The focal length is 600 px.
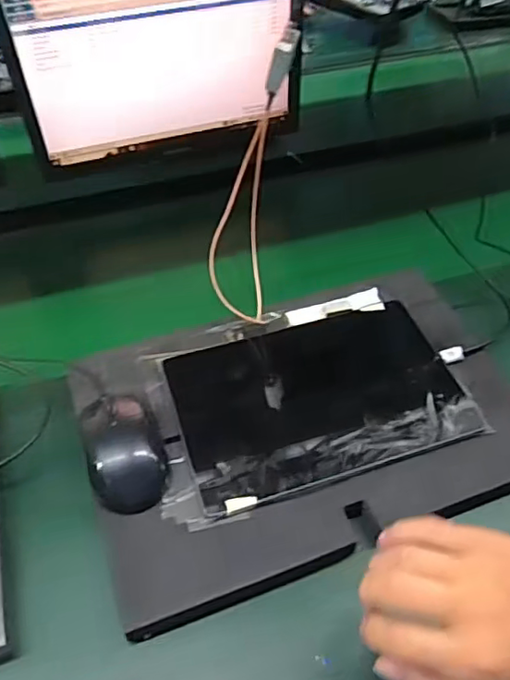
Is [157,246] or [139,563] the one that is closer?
[139,563]

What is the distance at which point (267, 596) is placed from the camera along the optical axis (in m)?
0.463

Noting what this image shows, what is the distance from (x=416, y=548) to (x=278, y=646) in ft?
0.504

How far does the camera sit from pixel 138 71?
0.743 m

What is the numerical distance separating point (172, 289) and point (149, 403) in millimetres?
388

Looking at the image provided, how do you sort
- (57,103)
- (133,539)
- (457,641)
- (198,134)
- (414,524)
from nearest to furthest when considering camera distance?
(457,641)
(414,524)
(133,539)
(57,103)
(198,134)

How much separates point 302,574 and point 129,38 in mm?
628

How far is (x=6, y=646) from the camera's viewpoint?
1.384 ft

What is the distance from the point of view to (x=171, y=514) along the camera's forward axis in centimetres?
47.8

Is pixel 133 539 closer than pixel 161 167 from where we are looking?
Yes

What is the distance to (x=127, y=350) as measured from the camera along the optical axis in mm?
603

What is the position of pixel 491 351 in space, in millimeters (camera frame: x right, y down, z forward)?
(230, 11, 581)

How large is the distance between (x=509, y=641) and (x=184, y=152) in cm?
70.3

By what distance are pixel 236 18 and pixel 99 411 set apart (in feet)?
1.714

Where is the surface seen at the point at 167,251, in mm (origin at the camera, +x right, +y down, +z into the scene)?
(-130, -132, 885)

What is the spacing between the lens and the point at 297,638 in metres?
0.440

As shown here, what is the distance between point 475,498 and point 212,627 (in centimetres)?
22.7

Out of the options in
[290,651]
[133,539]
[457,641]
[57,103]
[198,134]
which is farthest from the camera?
[198,134]

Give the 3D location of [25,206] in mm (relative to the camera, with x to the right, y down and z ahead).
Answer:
(-309, -180, 796)

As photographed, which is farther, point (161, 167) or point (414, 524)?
point (161, 167)

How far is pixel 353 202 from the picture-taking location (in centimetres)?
154.6

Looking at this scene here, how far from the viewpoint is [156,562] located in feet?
1.563

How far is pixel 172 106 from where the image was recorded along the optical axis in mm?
787
